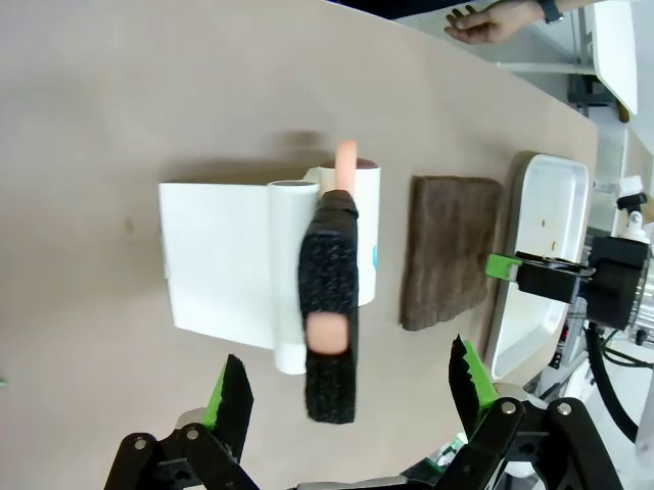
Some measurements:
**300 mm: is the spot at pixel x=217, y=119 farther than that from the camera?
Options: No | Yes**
No

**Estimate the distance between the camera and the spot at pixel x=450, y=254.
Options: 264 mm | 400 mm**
400 mm

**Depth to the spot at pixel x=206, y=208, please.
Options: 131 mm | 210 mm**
210 mm

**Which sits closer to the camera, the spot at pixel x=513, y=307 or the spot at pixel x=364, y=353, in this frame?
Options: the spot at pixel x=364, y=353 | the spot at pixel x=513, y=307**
the spot at pixel x=364, y=353

